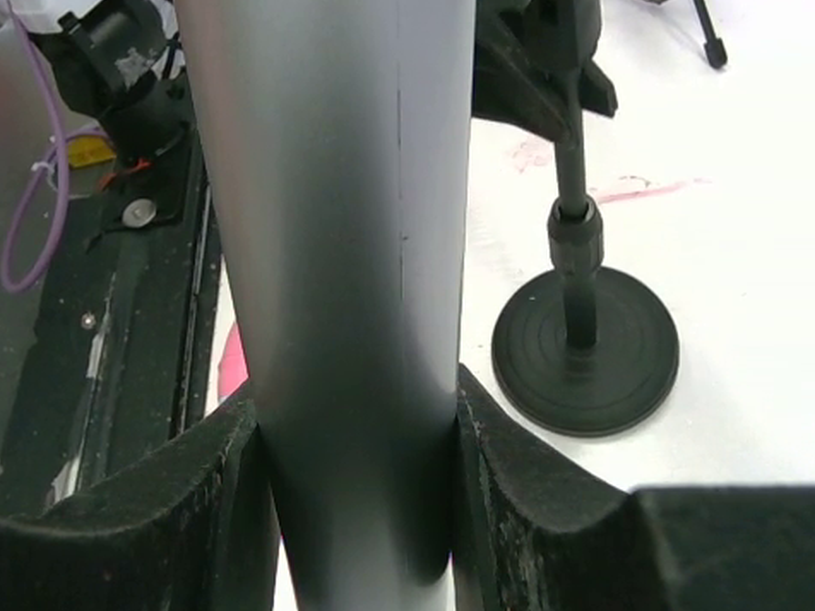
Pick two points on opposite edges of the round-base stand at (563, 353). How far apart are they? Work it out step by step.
Physical size ≈ 10.8 cm
Edges: (493, 353), (678, 353)
Apparent size = 678 - 493 = 185 px
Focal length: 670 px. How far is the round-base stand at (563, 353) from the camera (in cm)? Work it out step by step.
Depth = focal length * physical size / apparent size = 670 * 10.8 / 185 = 39.1 cm
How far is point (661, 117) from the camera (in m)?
0.510
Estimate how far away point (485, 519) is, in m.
0.086
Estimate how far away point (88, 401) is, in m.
0.466
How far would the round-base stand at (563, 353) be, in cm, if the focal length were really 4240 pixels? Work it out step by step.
Depth = focal length * physical size / apparent size = 4240 * 10.8 / 185 = 247.5 cm
